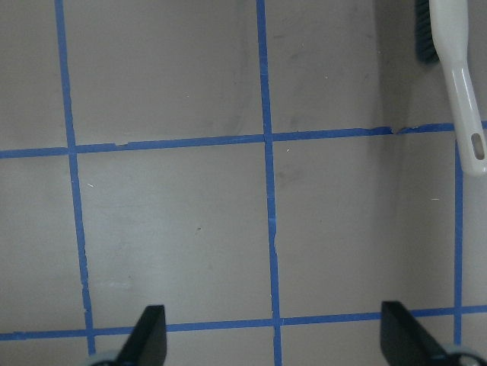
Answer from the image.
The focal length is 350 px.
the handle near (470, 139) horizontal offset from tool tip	right by 21.4 centimetres
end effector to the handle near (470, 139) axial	20.7 centimetres
